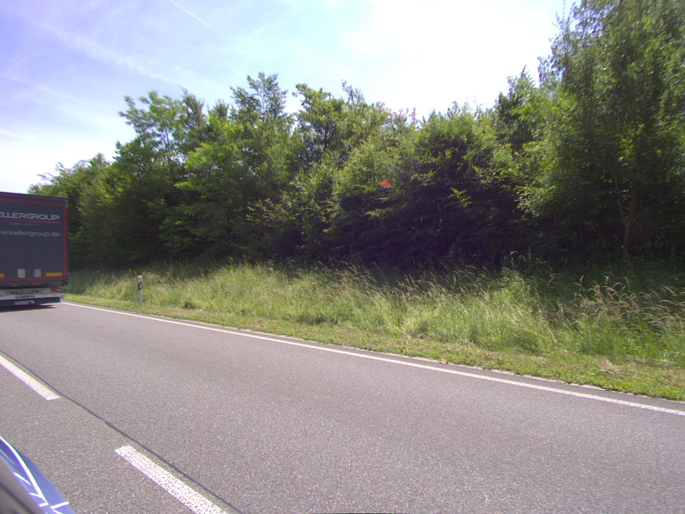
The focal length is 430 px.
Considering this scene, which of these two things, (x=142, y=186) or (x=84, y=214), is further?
(x=142, y=186)

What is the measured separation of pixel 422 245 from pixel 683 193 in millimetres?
6935

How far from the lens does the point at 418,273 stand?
14.5m

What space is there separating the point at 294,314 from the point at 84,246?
8359 mm

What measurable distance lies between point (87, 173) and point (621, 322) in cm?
4876

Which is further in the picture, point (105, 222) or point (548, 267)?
point (105, 222)

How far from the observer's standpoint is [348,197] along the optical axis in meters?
17.7

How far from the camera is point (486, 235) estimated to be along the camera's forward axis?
12570mm

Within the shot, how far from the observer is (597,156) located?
10570 millimetres

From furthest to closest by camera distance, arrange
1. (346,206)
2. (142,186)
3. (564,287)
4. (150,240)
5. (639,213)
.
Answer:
1. (150,240)
2. (142,186)
3. (346,206)
4. (639,213)
5. (564,287)

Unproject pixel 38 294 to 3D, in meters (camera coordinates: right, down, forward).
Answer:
(-9.81, 1.20, 14.35)

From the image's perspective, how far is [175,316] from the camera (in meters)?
12.4

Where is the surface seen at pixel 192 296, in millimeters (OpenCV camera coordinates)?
(-6153, 1572, 17999)

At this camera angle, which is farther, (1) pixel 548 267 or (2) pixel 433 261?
(2) pixel 433 261

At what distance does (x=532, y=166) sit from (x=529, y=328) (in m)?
8.36

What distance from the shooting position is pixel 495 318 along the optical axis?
28.1 feet

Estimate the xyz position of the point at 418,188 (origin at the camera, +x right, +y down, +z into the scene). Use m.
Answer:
(2.45, -2.13, 13.59)

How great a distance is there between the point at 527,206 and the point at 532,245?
1183 mm

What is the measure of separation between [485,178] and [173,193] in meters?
22.1

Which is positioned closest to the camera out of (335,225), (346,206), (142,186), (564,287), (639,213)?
(564,287)

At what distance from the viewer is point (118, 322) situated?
12.0m

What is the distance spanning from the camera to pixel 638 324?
7.08 meters

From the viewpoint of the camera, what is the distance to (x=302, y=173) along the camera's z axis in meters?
22.4
